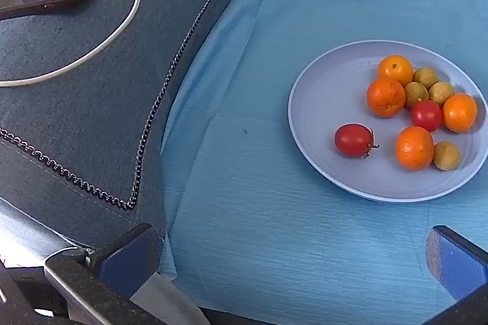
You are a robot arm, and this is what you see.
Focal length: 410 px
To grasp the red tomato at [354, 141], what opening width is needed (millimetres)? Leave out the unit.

34

